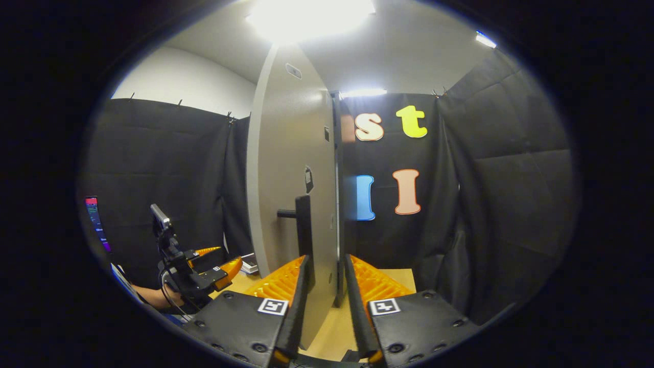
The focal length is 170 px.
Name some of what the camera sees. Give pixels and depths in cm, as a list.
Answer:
- black handle [302,225]: 16.5 cm

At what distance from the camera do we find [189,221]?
110.1cm

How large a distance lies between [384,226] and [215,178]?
1.437m

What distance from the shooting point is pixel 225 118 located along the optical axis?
1298mm

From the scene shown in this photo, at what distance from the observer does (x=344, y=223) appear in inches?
18.73

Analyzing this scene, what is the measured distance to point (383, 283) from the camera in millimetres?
85

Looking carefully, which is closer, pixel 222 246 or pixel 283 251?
pixel 283 251

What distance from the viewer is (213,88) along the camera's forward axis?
1.393m

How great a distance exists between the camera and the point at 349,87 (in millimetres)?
1557

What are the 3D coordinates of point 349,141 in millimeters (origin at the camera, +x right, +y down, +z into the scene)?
(86, -206, 608)

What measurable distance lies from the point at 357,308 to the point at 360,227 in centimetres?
96.6

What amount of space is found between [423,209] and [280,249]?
979 millimetres

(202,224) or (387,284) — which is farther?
(202,224)

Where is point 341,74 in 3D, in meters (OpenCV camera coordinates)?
(0.144, -1.397, 1.370)

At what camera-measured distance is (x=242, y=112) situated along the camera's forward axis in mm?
2015

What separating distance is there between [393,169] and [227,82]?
8.534 feet

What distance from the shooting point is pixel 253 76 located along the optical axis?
185.2 cm

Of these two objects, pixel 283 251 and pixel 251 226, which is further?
pixel 283 251
